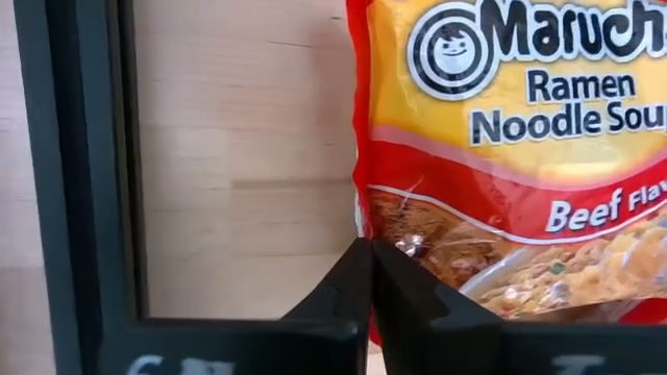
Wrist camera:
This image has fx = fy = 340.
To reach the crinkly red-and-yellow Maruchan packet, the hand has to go right.
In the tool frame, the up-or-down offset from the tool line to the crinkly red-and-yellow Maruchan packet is 4.5 cm up.
